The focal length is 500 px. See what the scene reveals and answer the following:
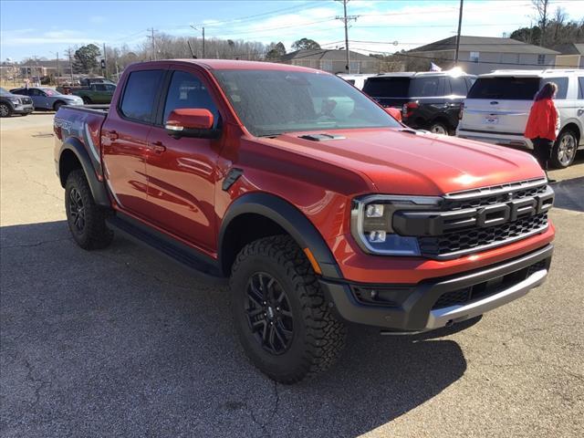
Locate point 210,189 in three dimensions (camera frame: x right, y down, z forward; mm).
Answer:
(-549, -199, 3385)

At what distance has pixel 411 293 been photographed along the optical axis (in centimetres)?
246

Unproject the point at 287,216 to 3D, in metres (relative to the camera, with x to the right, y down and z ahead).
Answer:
(-0.02, -0.01, 2.75)

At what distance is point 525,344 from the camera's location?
3.46 meters

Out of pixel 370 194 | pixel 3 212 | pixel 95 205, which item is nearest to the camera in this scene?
pixel 370 194

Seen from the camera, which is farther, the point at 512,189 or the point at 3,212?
the point at 3,212

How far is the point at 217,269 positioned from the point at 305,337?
0.97m

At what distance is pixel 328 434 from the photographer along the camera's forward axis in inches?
102

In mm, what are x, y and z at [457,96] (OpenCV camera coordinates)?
(4329, -3208, 13172)

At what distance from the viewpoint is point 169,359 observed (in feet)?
10.8

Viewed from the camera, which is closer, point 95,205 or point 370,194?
point 370,194

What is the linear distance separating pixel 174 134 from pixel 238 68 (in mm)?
795

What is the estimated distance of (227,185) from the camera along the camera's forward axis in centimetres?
321

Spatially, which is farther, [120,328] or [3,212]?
[3,212]

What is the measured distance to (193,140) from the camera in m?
3.54

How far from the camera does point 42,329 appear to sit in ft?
12.2

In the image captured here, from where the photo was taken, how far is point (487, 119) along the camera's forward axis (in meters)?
9.95

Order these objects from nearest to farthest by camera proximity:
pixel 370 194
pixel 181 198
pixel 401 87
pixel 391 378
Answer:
pixel 370 194
pixel 391 378
pixel 181 198
pixel 401 87

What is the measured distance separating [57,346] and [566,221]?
6031 mm

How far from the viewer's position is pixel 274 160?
9.65ft

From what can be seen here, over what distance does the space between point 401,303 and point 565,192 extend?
271 inches

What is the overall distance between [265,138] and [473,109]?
812 centimetres

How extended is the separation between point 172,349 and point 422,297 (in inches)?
71.9
